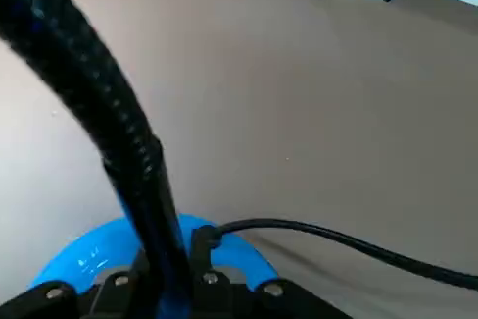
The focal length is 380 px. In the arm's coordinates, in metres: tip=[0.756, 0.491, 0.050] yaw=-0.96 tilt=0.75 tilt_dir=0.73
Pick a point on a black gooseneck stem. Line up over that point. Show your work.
Black gooseneck stem: at (71, 62)
Where the gripper would land: (179, 245)
Gap right in the image ≈ 0.005 m (as if seen from straight overhead; perspective puts the point's pixel left of the landing spot)
Gap up in the image ≈ -0.011 m (as if seen from straight overhead; perspective puts the point's pixel above the landing spot)
Image right, in the arm's axes = (cos(yaw), sin(yaw)) = (cos(-0.96), sin(-0.96)) = (0.574, -0.819)
Image up, in the arm's axes = (-sin(yaw), cos(yaw)) = (0.819, 0.574)
Move = gap right × image right + gap up × image up = 0.005 × (0.574, -0.819) + (-0.011) × (0.819, 0.574) = (-0.006, -0.010) m
Goal = tip + move = (0.756, 0.491) + (-0.006, -0.010) = (0.750, 0.481) m
Length of the move = √((-0.006)² + (-0.010)²) = 0.012 m
Lined up to begin with (within 0.02 m)? 0.012 < 0.02, so yes
